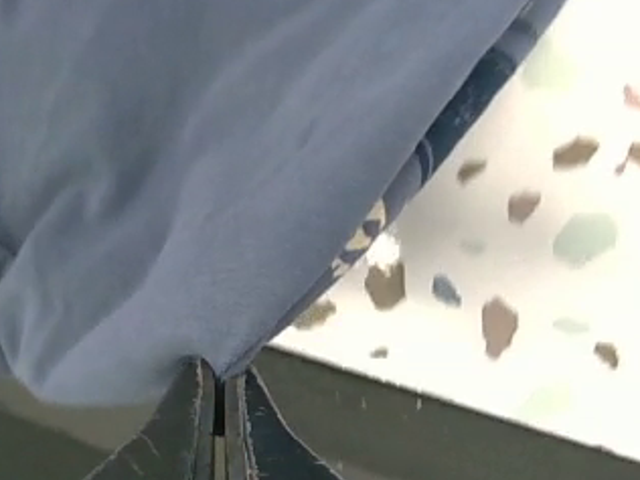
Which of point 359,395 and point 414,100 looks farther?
point 359,395

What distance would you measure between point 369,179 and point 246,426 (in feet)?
0.292

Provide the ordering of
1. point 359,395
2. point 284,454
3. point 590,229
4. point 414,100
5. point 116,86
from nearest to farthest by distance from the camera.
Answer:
point 284,454, point 414,100, point 116,86, point 590,229, point 359,395

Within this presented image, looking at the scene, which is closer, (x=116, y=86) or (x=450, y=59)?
(x=450, y=59)

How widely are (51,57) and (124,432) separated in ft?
0.501

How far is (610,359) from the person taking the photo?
272 mm

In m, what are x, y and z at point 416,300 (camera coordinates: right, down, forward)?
(0.033, 0.022, 0.283)

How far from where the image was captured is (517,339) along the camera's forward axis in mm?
278

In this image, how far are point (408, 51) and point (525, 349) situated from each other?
0.118 metres

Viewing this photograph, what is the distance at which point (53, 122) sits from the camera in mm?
233

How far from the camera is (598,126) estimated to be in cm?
26.2

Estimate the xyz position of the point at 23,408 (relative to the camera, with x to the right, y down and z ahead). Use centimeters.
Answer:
(-12.5, 7.1, 32.2)

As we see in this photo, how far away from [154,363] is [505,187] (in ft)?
0.511

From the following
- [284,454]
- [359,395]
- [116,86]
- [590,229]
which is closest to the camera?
[284,454]

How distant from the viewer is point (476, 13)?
0.213m

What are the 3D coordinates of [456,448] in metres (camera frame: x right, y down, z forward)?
(0.048, 0.075, 0.286)

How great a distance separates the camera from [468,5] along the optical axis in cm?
21.6

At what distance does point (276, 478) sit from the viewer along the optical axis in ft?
0.293

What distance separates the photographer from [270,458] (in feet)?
0.313

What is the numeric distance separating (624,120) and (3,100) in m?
0.191

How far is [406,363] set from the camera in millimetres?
287

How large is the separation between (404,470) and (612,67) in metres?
0.152
